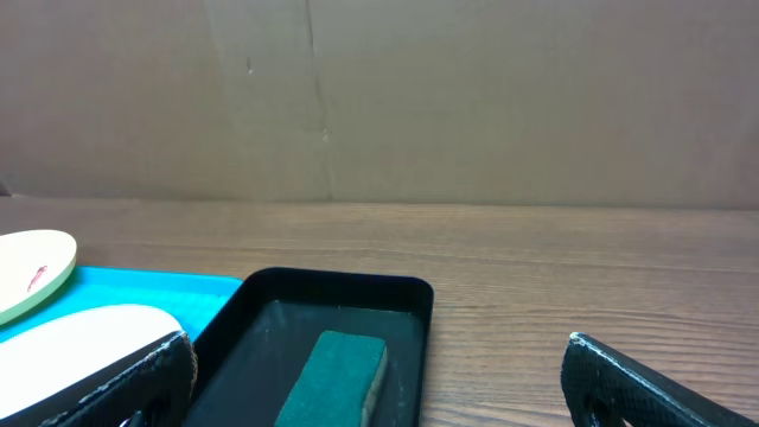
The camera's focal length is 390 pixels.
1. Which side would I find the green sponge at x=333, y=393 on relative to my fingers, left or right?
Left
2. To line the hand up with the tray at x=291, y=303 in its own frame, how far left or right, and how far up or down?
Left by 0.091 metres, then down by 0.183 metres
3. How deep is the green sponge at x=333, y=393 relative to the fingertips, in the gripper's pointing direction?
0.119 metres
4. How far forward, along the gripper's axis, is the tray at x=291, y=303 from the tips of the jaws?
0.255 metres
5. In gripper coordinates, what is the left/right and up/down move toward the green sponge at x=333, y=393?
Left by 0.030 metres, then down by 0.155 metres
